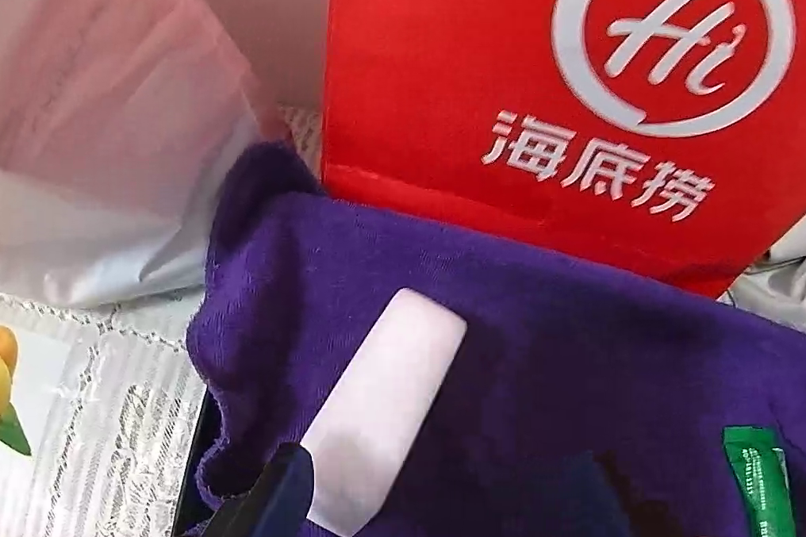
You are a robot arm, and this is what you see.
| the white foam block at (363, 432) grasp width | 3.0cm |
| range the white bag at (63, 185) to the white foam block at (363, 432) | 12.5cm |
